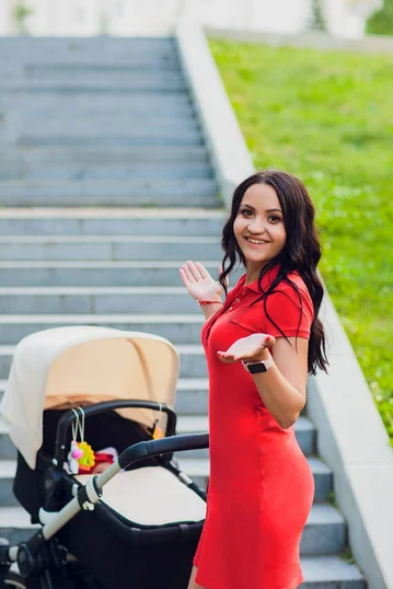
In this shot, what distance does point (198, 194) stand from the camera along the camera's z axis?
9.16m

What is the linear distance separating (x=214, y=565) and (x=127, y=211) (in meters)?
6.18

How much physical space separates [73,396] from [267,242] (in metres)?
1.54

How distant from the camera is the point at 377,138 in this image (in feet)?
36.8

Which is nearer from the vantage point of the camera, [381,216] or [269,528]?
[269,528]

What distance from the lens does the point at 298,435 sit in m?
5.47

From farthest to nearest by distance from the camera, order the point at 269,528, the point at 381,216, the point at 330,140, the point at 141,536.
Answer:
the point at 330,140, the point at 381,216, the point at 141,536, the point at 269,528

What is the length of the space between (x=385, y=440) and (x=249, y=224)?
2.69 meters

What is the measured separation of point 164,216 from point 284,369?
557 cm

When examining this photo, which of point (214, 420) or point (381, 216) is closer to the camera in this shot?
point (214, 420)

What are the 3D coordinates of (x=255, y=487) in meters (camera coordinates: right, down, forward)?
(0.17, 0.55, 2.64)

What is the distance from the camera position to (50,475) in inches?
142

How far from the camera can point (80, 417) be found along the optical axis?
374 centimetres

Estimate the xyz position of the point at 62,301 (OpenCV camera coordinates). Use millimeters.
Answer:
(-969, 52, 6724)

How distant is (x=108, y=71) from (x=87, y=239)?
5.71 m

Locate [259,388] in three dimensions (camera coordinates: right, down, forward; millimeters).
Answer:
(169, 249, 2463)

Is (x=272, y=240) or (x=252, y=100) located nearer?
(x=272, y=240)

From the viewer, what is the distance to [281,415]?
8.25ft

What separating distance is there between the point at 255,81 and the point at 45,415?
402 inches

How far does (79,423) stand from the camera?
3.80 m

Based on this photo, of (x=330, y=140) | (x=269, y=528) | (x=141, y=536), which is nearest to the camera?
(x=269, y=528)

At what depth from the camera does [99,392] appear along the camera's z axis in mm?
3978

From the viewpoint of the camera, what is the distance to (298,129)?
11.4m
